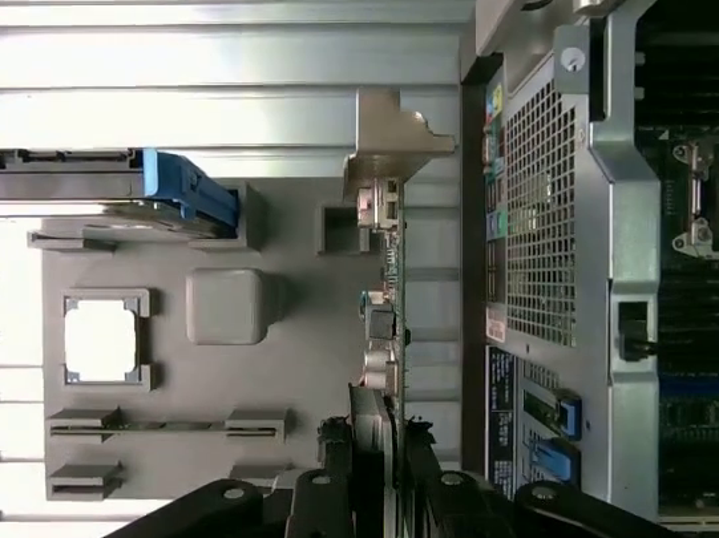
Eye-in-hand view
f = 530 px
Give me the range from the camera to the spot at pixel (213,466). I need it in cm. 33 cm
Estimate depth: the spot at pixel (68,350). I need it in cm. 31 cm
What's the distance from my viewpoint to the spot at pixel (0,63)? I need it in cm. 34 cm
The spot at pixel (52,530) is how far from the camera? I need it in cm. 34 cm
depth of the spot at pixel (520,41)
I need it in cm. 27 cm
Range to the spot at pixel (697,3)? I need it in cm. 28 cm
